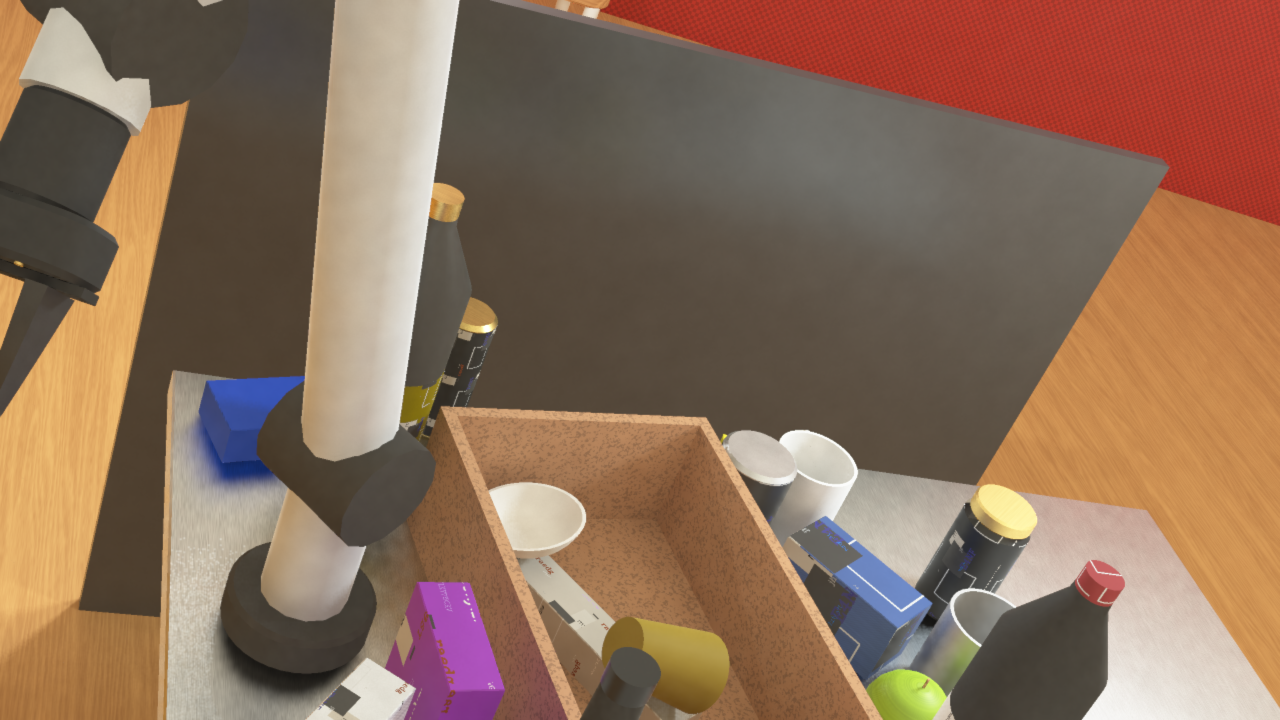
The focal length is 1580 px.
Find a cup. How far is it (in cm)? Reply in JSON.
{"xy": [678, 660], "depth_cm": 119.4}
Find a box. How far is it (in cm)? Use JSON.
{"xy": [856, 595], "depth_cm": 140.2}
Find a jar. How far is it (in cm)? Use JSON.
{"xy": [978, 546], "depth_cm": 146.9}
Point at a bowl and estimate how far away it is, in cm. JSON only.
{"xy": [538, 517], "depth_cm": 136.3}
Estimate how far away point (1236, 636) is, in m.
2.84
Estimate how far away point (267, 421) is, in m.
1.13
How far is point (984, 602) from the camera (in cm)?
142.0
